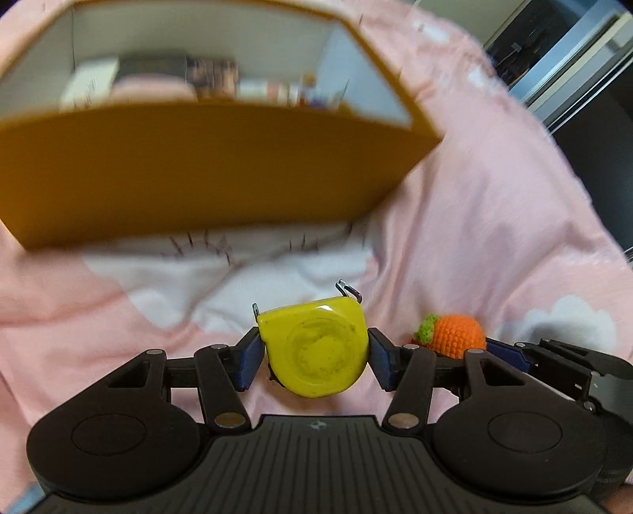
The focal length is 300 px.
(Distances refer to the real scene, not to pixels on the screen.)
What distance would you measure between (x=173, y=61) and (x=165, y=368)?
32.9cm

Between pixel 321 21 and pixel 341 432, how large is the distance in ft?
1.208

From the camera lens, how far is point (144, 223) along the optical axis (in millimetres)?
171

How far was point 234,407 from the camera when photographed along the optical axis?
0.212 ft

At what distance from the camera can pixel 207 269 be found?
18.9 centimetres

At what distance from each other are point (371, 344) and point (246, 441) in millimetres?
80

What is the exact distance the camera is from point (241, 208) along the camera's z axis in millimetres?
199

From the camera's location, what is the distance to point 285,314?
121 millimetres

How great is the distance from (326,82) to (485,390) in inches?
12.88

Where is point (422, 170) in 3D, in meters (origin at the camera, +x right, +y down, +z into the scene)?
(0.083, -0.074, 0.219)

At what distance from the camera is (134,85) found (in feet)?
0.698

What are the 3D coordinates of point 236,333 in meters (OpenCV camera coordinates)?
(-0.052, 0.044, 0.174)

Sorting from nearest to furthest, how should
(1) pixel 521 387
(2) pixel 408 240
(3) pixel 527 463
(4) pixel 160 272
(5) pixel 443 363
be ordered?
(3) pixel 527 463
(1) pixel 521 387
(5) pixel 443 363
(4) pixel 160 272
(2) pixel 408 240

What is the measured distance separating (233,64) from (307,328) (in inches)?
12.19

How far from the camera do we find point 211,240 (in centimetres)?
20.1

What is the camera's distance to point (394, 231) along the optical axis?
22.1 cm

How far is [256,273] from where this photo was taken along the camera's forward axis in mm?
205

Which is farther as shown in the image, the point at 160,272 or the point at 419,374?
the point at 160,272

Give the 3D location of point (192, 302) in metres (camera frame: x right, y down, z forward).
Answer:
(-0.080, 0.026, 0.174)

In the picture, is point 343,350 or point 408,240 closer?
point 343,350

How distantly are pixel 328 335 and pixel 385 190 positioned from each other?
14.9cm

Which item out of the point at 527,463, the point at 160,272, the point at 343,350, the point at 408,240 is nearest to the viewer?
the point at 527,463

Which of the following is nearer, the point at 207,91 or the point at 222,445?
the point at 222,445
